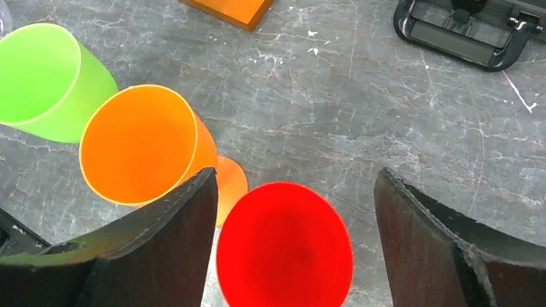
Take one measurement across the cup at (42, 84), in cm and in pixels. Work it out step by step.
Physical size ≈ 8.1 cm
Edge pixels: (10, 126), (76, 41)
Size in the image = √((76 - 10)² + (126 - 41)²) = 108 px
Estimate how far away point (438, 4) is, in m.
0.44
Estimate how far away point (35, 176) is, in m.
0.44
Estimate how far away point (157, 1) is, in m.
0.51
